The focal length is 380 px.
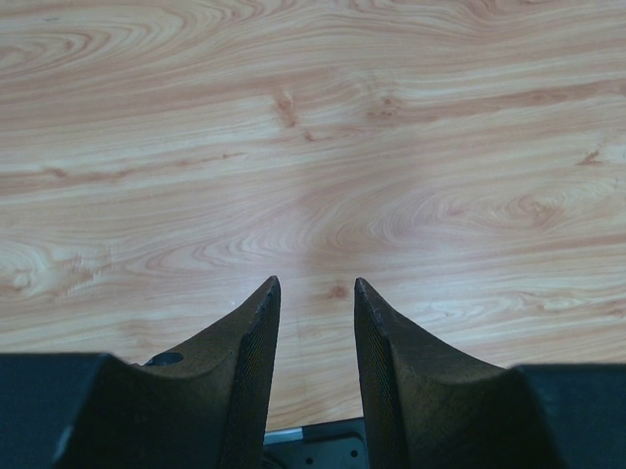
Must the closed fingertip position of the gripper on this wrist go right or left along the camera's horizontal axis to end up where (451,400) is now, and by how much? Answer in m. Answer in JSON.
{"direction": "right", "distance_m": 0.017}

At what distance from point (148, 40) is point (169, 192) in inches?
5.42

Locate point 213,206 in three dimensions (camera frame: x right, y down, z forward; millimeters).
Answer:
(-94, -27, 339)

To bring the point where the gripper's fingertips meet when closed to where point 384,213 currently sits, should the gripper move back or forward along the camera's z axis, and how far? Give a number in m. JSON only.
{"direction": "forward", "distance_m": 0.194}

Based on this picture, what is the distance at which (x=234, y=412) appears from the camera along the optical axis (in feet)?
0.226

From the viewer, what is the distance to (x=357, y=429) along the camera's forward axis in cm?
34.4

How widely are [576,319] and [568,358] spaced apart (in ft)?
0.118

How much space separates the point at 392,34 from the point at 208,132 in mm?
187

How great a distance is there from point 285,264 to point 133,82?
0.211 meters

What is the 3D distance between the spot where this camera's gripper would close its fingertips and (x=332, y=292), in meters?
0.196

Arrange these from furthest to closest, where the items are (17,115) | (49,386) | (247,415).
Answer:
1. (17,115)
2. (247,415)
3. (49,386)

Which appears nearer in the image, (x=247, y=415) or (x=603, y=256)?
(x=247, y=415)

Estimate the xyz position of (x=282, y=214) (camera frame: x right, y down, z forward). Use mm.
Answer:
(-33, -20, 341)

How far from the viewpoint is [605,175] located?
34.8 centimetres

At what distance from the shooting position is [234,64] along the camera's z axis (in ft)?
1.111

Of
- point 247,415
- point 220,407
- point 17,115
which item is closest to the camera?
point 220,407

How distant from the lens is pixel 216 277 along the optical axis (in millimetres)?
340

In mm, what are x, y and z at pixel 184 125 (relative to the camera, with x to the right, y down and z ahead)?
(-120, -99, 338)

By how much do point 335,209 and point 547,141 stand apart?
204 mm

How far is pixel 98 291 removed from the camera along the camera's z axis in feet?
1.106

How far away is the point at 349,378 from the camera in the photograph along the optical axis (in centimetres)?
34.4

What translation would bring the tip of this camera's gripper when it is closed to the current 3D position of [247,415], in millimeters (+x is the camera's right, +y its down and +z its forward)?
(-14, 18, -67)

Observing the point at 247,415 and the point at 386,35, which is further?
the point at 386,35

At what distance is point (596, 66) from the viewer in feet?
1.136

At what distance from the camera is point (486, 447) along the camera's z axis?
4.0 centimetres

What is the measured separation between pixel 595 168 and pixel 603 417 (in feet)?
1.311
